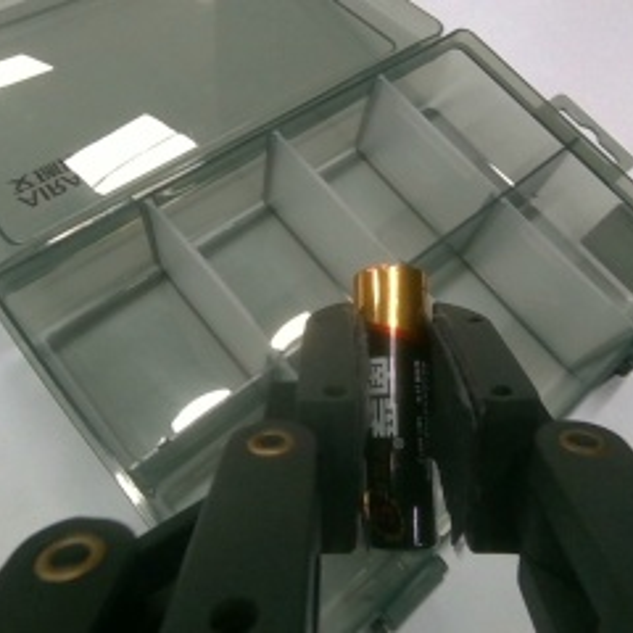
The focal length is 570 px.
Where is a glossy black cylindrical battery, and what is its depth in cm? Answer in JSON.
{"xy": [389, 286], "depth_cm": 9.5}
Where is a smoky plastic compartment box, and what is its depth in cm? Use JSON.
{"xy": [228, 214], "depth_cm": 21.7}
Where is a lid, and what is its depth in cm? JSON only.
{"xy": [35, 104], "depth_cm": 22.3}
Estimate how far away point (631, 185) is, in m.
0.211
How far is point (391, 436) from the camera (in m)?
0.090
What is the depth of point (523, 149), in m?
0.234
